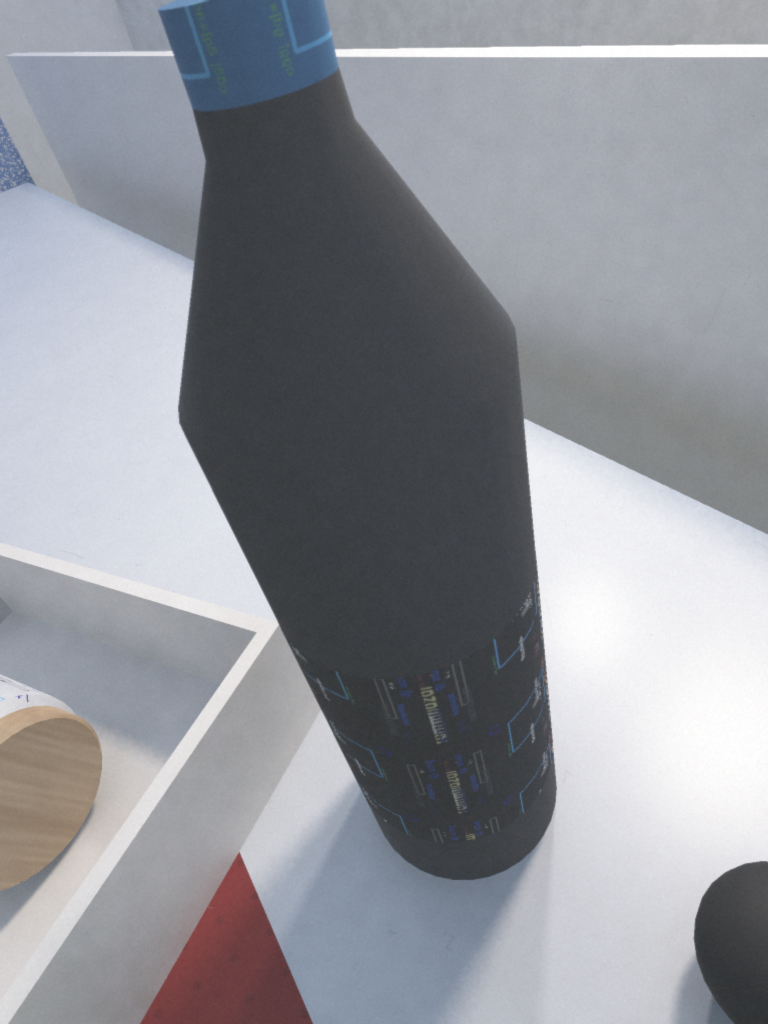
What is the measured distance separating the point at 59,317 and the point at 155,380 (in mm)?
283

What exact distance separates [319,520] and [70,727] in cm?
24.2

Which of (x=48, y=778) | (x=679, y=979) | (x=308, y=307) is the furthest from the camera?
(x=48, y=778)

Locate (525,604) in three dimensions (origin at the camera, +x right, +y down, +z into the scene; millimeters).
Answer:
(42, 28, 207)

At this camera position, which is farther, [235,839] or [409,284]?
[235,839]

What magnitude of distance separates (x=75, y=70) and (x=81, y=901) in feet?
4.263

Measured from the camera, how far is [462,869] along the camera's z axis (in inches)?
11.46

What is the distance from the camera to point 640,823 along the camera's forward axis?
0.988 feet

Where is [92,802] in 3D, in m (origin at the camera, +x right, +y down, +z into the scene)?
(-0.147, 0.147, 0.350)

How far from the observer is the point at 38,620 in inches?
18.57

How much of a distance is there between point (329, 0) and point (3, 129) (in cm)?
169.6

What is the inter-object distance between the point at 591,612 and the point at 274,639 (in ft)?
0.584

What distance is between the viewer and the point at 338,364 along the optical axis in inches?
5.51

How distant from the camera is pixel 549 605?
396 mm

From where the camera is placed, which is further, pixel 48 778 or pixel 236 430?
pixel 48 778

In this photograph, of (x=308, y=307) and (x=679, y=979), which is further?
(x=679, y=979)

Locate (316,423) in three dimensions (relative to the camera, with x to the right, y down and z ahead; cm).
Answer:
(-1.4, -1.8, 14.3)

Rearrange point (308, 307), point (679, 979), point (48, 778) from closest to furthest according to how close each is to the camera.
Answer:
1. point (308, 307)
2. point (679, 979)
3. point (48, 778)

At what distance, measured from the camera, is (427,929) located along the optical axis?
0.946ft

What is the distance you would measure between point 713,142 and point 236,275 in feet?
1.189

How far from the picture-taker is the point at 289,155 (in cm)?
13.1

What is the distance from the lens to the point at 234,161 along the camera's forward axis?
0.435 ft

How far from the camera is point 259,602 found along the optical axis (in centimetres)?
44.5
